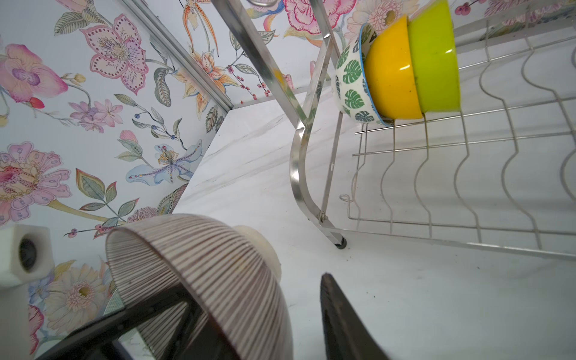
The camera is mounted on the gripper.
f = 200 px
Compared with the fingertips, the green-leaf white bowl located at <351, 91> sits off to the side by 9 centimetres to the right.
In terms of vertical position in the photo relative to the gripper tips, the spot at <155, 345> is further down.
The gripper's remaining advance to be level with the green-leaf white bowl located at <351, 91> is 18 centimetres.
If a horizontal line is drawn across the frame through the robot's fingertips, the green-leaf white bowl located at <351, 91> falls above it.
